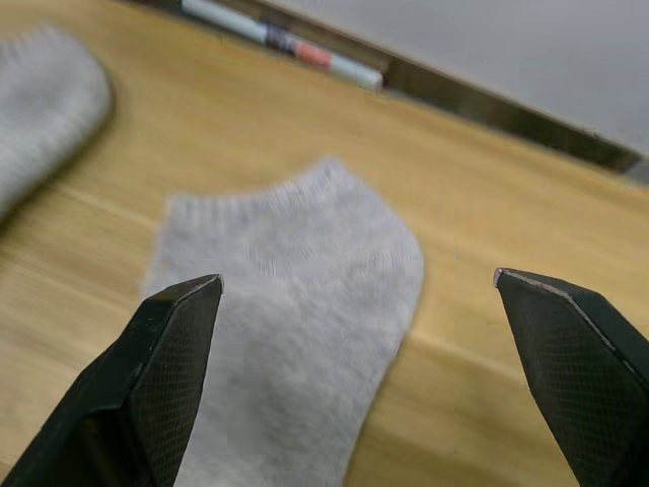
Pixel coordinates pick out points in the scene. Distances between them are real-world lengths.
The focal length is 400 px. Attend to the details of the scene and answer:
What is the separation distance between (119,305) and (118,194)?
54mm

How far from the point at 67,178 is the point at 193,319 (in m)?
0.147

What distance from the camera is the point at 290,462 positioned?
0.138 meters

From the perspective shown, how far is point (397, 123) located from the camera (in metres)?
0.226

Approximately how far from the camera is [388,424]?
149 mm

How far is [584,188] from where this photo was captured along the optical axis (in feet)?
0.716

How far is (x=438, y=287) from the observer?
6.94 inches

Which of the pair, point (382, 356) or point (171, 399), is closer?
point (171, 399)

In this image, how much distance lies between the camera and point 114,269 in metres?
0.168

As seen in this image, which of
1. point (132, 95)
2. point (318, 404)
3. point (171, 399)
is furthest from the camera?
point (132, 95)

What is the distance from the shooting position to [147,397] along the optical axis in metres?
0.062

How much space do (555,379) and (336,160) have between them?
151 millimetres

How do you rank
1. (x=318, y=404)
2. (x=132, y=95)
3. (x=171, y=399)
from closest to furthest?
(x=171, y=399), (x=318, y=404), (x=132, y=95)

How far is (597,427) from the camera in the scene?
0.066 m

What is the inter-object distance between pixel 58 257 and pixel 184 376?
0.128 meters

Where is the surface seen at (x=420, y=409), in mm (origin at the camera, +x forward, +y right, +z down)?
(151, 37, 65)

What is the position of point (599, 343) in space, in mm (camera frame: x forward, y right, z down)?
(64, 46, 17)

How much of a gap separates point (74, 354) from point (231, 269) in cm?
6.9

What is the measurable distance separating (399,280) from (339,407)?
6.0cm

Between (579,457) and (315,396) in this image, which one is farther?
(315,396)

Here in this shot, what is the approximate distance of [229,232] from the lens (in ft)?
0.584

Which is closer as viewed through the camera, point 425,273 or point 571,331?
point 571,331

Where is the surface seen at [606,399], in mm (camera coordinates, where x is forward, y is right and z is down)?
(64, 46, 26)
